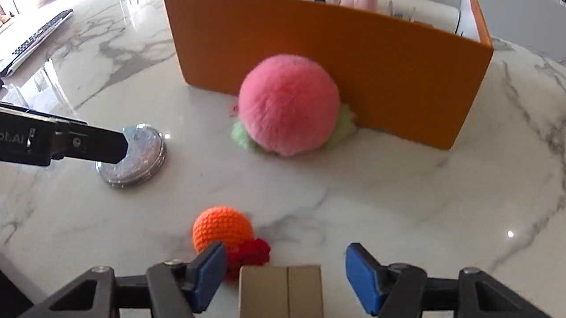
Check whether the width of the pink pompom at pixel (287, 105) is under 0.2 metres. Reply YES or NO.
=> YES.
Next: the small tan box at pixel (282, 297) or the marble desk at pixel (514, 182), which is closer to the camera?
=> The small tan box.
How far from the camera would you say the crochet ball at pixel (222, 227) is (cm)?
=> 20.9 centimetres.
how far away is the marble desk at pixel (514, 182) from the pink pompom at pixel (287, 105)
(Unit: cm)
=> 22.9 centimetres.
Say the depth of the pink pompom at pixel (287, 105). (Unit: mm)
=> 241 millimetres.
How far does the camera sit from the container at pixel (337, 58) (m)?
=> 0.261 metres.
